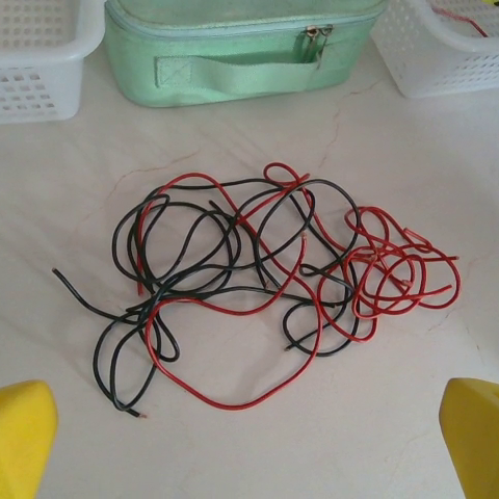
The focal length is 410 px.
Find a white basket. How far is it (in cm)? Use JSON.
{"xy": [435, 54], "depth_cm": 37.0}
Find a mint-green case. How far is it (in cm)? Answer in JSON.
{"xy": [179, 52], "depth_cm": 33.1}
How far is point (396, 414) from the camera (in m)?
0.31
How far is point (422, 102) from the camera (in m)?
0.44
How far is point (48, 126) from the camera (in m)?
0.36
